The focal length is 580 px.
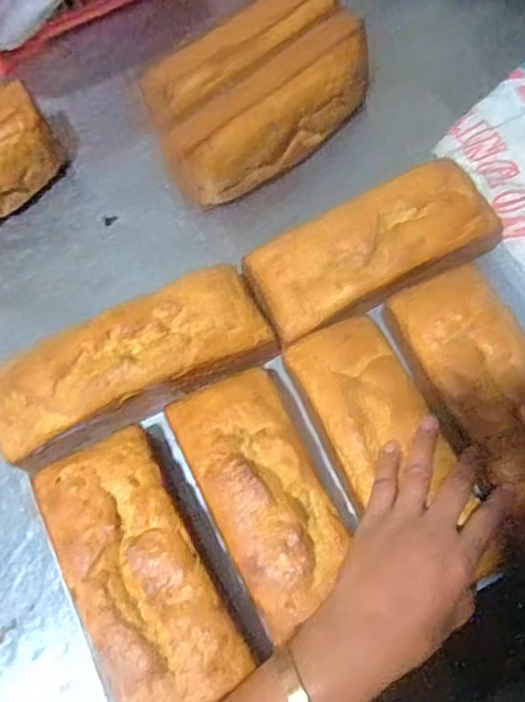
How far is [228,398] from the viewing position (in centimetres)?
43.5

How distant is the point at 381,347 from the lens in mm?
445

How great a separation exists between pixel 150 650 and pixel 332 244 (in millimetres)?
324

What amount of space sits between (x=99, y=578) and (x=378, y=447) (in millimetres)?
204

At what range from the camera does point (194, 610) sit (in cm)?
37.2

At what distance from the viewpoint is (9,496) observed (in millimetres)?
481

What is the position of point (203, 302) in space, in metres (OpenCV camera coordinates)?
(-0.043, -0.036, 0.445)

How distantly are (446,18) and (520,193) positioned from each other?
12.04 inches

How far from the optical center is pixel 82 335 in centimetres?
44.4

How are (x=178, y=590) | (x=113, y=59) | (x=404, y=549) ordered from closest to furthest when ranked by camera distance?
1. (x=404, y=549)
2. (x=178, y=590)
3. (x=113, y=59)

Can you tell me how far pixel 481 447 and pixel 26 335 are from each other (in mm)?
396

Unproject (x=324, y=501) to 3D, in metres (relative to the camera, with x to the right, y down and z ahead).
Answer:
(0.044, 0.106, 0.402)

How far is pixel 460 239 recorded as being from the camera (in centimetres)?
46.3

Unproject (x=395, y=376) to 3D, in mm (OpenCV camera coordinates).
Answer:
(101, 19, 426)

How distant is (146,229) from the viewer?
0.58m

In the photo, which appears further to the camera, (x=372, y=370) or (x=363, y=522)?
(x=372, y=370)

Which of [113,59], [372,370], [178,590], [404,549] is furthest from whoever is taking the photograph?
[113,59]

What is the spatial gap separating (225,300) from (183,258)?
12.7 centimetres

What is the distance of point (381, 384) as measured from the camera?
42.2 cm

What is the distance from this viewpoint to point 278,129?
0.53 m

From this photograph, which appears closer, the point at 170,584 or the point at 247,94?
the point at 170,584

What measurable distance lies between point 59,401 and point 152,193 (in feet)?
0.83

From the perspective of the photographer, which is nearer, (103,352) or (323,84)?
(103,352)
